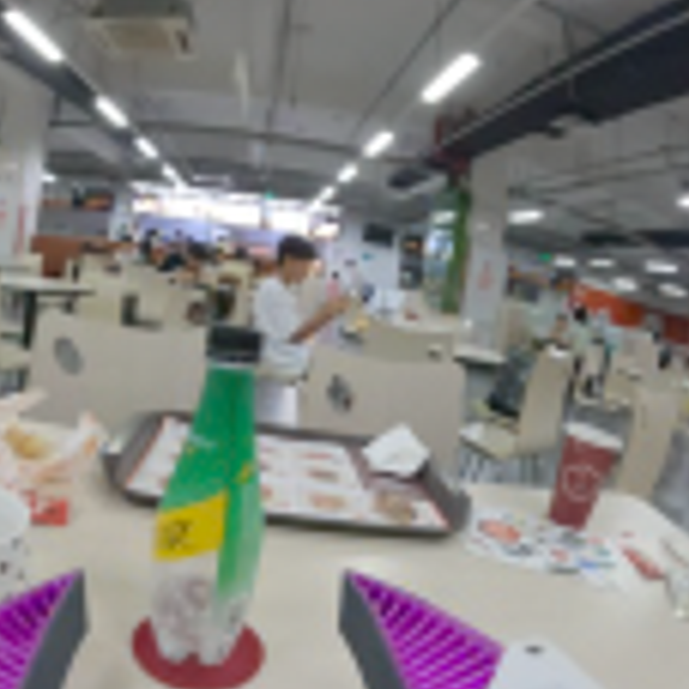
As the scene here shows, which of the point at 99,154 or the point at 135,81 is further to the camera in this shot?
the point at 99,154

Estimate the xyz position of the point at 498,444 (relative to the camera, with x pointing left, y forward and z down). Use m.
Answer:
(-0.658, 2.121, 0.397)

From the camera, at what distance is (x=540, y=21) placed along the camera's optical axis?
3.527 meters

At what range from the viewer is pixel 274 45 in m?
4.664

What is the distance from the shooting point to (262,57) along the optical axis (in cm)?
494.3

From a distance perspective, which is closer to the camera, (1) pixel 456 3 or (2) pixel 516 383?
(2) pixel 516 383

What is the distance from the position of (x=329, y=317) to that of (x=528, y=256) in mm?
6022

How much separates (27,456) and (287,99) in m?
6.385

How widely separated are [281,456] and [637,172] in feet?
22.005

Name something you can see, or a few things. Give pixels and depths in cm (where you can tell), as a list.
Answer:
- tray (347, 492): 61.5 cm
- person (293, 305): 267.8 cm
- red round coaster (202, 673): 27.1 cm
- red cup (583, 480): 62.4 cm
- clear plastic bottle (208, 498)

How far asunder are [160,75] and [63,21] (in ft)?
5.393

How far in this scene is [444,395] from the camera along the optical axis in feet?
3.374

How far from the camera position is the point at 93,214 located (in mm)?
6766

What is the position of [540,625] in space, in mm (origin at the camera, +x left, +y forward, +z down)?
(-190, 399, 239)

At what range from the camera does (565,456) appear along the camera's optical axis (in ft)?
2.120

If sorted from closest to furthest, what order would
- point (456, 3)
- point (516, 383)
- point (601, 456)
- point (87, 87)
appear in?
1. point (601, 456)
2. point (516, 383)
3. point (456, 3)
4. point (87, 87)

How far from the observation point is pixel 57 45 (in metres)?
3.271

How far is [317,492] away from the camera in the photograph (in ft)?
1.952
